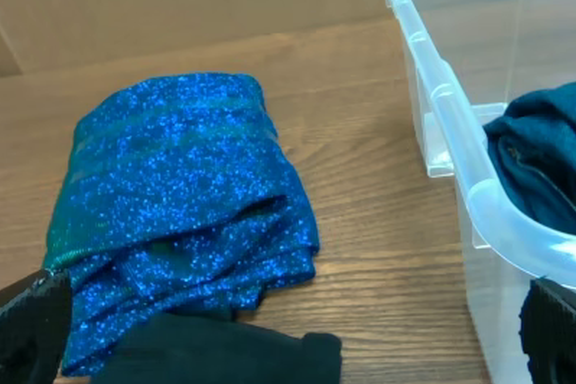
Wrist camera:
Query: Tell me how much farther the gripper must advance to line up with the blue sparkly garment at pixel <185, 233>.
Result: approx. 14.2 cm
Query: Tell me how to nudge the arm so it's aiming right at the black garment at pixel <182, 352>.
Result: left by 5.3 cm, down by 12.1 cm
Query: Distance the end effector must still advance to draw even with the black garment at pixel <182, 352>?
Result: approx. 8.4 cm
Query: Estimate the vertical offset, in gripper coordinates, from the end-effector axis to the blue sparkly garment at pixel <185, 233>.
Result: down by 9.5 cm
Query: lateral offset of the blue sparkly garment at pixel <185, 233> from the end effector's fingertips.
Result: left by 6.1 cm
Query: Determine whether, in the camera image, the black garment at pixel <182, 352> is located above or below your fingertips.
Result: below
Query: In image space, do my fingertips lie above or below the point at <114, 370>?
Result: above
